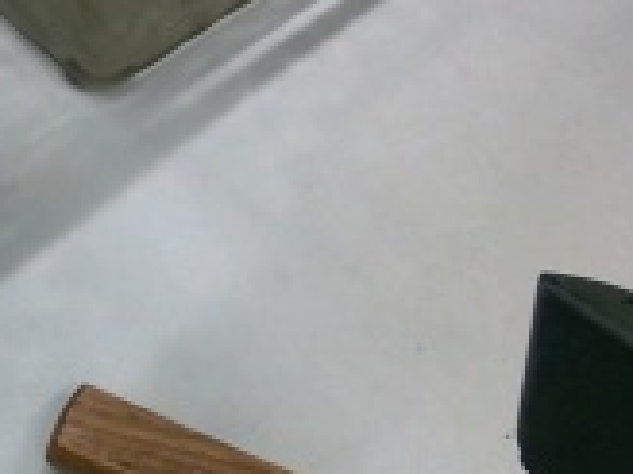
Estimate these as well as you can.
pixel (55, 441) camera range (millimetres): 148
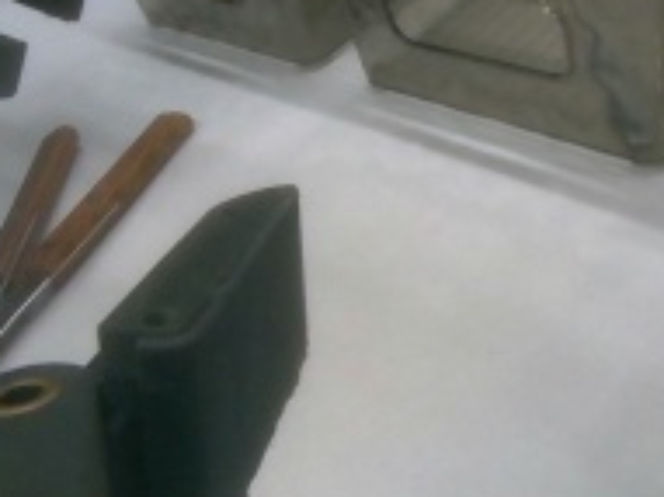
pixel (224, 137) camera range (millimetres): 349
